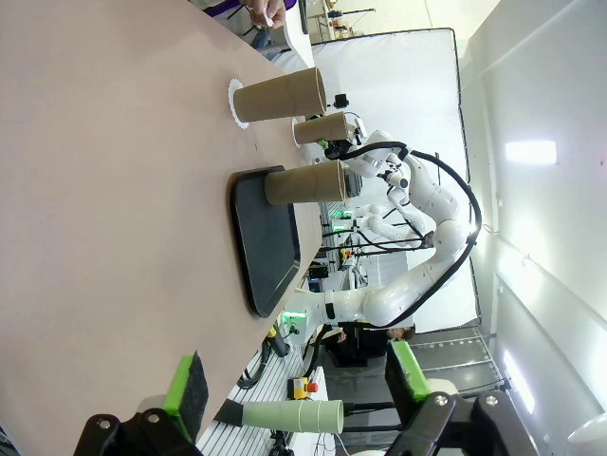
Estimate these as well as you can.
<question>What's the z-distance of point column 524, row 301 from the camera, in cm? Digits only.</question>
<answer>290.6</answer>
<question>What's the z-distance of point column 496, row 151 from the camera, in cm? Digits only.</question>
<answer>342.3</answer>
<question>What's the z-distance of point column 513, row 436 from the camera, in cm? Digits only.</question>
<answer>7.0</answer>
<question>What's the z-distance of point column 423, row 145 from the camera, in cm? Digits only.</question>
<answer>347.0</answer>
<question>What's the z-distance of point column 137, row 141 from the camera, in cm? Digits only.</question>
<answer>32.6</answer>
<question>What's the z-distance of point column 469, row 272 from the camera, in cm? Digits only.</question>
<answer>387.4</answer>
